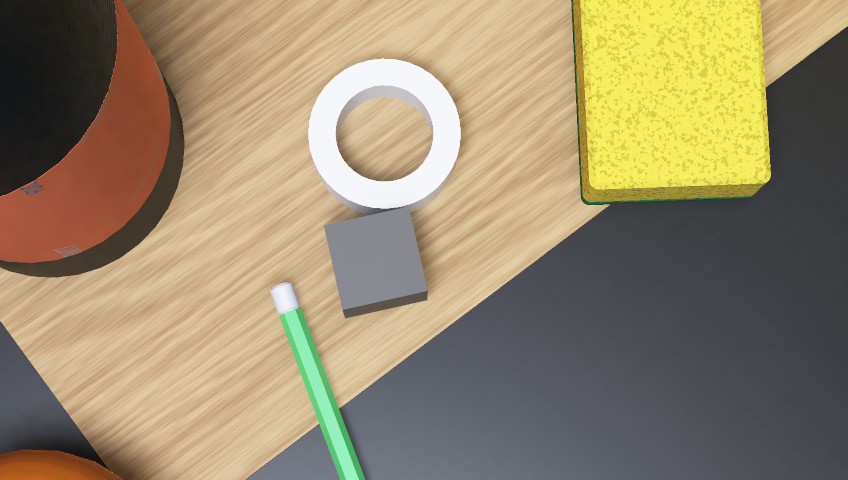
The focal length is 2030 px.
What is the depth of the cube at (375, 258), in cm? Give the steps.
Physical span ≈ 3.1 cm
Edge pixels: (366, 216), (386, 308)
Span in pixels = √((386 − 366)² + (308 − 216)²) = 94 px
Depth = focal length × physical span / span in pixels = 2030 × 3.1 / 94 = 66.9 cm
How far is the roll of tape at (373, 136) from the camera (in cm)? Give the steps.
Physical span ≈ 4.9 cm
Edge pixels: (309, 140), (460, 132)
Span in pixels = √((460 − 309)² + (140 − 132)²) = 151 px
Depth = focal length × physical span / span in pixels = 2030 × 4.9 / 151 = 65.9 cm
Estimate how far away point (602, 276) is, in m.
0.677
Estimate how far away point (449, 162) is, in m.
0.660
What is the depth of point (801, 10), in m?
0.687
